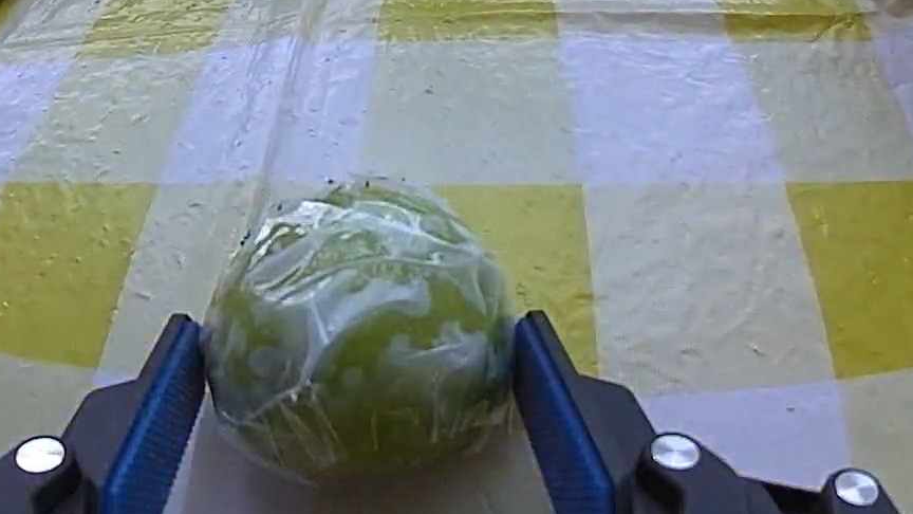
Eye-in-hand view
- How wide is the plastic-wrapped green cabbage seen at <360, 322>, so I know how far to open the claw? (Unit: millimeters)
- 53 mm
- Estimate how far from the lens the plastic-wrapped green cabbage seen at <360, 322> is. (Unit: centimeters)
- 9.6 cm
